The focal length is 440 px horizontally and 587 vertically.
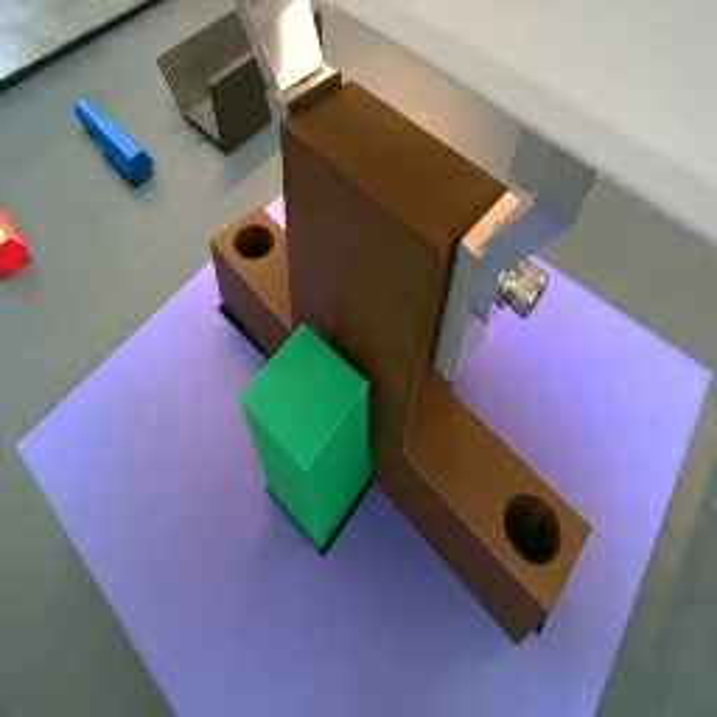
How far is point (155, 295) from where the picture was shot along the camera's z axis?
0.306m

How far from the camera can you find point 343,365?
0.480ft

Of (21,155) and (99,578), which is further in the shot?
(21,155)

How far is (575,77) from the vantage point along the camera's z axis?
61mm

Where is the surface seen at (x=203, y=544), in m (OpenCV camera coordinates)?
(-0.059, 0.055, 0.175)

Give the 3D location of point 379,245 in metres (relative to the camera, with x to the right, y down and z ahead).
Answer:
(0.008, -0.024, 0.123)

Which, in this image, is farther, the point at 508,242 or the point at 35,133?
the point at 35,133

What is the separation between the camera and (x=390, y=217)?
11.5 cm

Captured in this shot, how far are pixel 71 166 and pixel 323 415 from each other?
0.359 meters

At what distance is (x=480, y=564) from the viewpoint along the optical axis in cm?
15.5

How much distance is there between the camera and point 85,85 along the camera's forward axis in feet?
1.410

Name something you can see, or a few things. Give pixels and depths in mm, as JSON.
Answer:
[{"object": "green block", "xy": [309, 427], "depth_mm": 135}]

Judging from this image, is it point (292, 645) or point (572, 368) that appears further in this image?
point (572, 368)

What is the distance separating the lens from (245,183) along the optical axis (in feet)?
1.169

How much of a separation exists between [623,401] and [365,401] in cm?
13.1

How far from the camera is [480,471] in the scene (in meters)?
0.162

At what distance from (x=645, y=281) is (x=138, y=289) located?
35.4 cm

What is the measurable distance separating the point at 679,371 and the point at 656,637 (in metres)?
0.094
